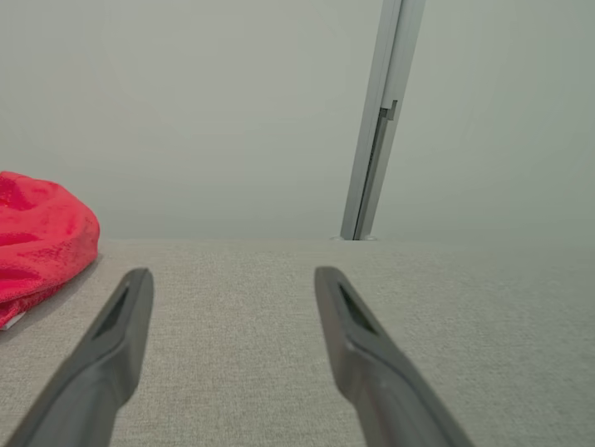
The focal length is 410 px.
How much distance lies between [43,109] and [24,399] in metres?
0.564

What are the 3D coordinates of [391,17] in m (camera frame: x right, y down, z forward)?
(0.151, -0.332, 0.703)

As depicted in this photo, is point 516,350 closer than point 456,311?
Yes

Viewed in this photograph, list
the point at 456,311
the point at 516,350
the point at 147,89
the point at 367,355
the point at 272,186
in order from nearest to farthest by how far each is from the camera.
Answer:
the point at 367,355
the point at 516,350
the point at 456,311
the point at 147,89
the point at 272,186

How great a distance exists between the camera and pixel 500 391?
0.286 metres

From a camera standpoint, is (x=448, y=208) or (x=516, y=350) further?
(x=448, y=208)

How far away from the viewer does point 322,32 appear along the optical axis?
0.686m

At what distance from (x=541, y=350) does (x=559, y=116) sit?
0.644m

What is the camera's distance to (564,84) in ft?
2.632

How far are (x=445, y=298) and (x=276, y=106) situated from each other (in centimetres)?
45.4

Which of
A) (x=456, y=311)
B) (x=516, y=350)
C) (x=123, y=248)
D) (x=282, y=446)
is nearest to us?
(x=282, y=446)

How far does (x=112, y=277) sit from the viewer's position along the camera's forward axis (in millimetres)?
363

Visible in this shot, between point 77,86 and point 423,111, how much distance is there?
59.6 cm

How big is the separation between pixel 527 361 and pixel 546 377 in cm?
1.7

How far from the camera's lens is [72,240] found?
33.1 cm

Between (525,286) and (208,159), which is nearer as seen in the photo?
(525,286)

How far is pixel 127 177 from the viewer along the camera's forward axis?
70.7 centimetres

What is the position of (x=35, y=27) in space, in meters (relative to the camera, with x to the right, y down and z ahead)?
(-0.396, -0.299, 0.586)

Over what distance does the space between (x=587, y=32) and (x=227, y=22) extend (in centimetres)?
62.1

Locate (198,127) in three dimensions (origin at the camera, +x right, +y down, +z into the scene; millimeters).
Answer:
(-171, -165, 701)

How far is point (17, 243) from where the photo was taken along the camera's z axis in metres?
0.310

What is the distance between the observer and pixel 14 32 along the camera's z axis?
581 millimetres

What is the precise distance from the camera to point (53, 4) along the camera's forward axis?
581 mm
